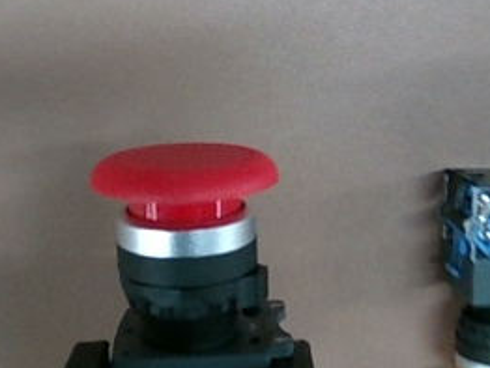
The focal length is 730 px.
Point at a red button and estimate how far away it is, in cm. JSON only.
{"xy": [182, 184], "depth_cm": 13.9}
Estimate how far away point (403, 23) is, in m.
0.23
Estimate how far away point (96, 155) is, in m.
0.24
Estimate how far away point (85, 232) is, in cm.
24.1
